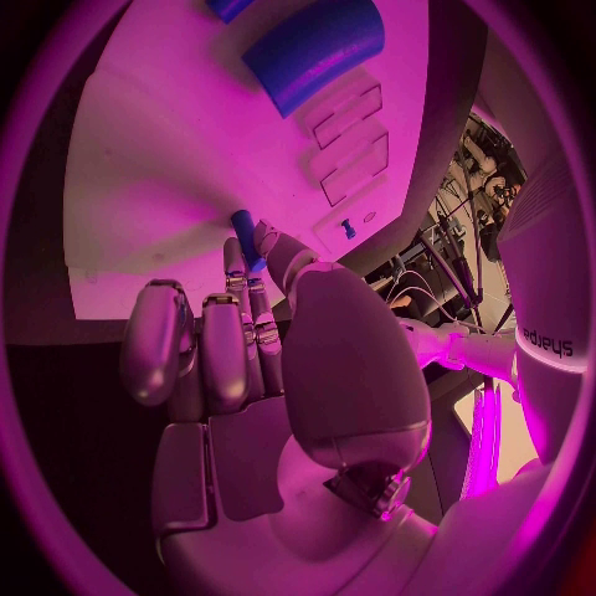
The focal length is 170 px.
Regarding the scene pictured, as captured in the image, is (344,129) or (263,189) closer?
(344,129)

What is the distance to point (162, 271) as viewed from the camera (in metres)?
0.137

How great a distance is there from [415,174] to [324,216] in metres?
0.164

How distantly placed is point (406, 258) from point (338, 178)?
1391mm

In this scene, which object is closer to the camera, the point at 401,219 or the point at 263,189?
the point at 263,189

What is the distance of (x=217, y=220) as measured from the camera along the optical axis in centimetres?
12.9

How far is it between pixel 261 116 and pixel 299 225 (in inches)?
4.61

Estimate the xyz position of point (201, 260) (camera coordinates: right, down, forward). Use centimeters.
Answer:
(-9.6, -3.1, 15.9)

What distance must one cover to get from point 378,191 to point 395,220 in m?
0.163

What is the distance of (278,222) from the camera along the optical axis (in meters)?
0.171

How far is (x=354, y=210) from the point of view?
7.92 inches

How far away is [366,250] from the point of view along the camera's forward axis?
15.41 inches

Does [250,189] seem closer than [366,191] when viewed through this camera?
Yes

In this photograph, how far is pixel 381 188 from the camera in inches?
7.39

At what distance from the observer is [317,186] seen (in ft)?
0.489

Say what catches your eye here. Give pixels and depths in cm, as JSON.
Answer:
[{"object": "small blue peg", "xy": [245, 235], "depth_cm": 12.2}]

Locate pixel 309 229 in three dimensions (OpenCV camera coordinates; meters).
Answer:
(0.020, -0.069, 0.204)

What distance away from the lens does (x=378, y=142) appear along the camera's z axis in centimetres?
10.2
